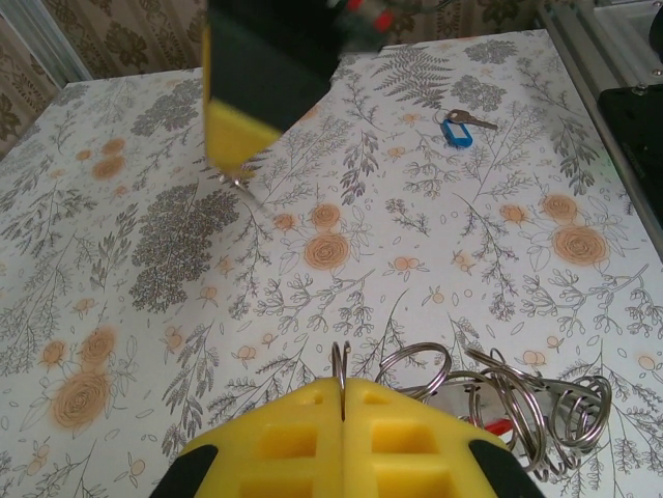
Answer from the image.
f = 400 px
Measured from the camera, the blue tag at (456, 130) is 16.4in away.
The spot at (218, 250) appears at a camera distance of 14.6in.
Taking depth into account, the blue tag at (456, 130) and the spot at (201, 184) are 10.8in apart.
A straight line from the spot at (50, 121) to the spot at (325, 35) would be 22.2in long.
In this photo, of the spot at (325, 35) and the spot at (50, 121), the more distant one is the spot at (50, 121).
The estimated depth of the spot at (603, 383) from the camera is 9.5in.
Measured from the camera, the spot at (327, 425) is 2.7in away.
